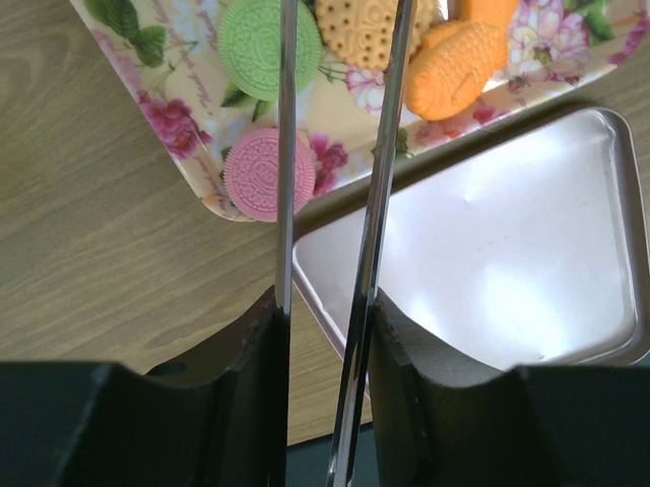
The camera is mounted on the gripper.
quick check: the beige waffle round at (x=350, y=30) or pixel (x=517, y=218) closer to cam? the beige waffle round at (x=350, y=30)
Compare the depth of pixel (x=524, y=113) and the green cookie at (x=254, y=46); which is closer to the camera? the green cookie at (x=254, y=46)
Please tell me the depth of pixel (x=104, y=220) as seen from the camera. 8.6 in
Tell me the distance from the viewpoint to pixel (x=234, y=109). 7.4 in
Estimate how far from the lens pixel (x=404, y=255) is. 9.1 in
What depth would a depth sensor at the camera report for pixel (x=157, y=106)? 7.1 in
Along the viewing direction, how far away is pixel (x=182, y=372)? 2.7 in
